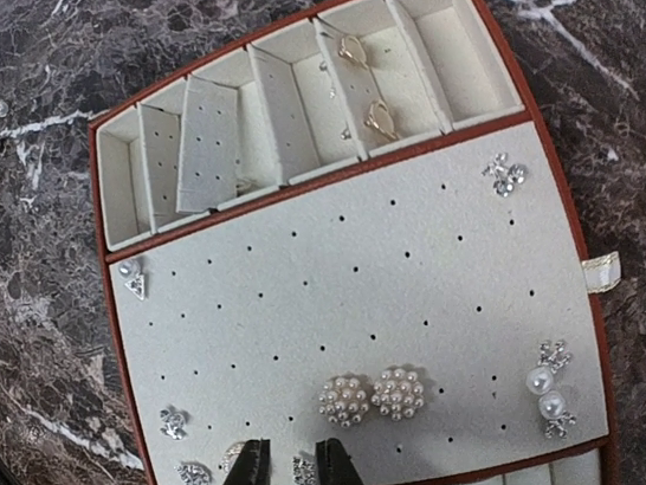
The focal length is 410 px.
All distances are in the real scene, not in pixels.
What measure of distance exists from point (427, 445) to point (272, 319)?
56 millimetres

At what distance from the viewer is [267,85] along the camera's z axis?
0.124m

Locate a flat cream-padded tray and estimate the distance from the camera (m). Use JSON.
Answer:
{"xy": [278, 285], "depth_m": 0.114}

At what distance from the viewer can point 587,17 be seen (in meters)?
0.114

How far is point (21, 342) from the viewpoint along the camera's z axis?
18.1cm

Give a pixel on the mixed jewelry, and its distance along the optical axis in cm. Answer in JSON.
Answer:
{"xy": [378, 396], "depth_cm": 10.0}

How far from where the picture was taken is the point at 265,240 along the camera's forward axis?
116 millimetres

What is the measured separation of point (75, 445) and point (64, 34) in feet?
0.801

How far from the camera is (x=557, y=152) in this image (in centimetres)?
11.6

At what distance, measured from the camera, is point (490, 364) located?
95 mm

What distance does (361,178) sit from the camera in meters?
0.110

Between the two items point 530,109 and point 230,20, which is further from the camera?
point 230,20

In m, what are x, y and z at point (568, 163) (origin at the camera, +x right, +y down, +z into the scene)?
(0.080, -0.026, 0.115)

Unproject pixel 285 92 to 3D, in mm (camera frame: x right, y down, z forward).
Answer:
(-12, -50, 130)

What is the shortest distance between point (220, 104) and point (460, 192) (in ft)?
0.294

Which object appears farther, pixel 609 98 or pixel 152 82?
pixel 152 82

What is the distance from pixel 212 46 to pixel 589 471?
0.678ft

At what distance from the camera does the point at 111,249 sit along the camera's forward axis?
0.136 metres

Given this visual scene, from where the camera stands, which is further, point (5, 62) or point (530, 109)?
point (5, 62)
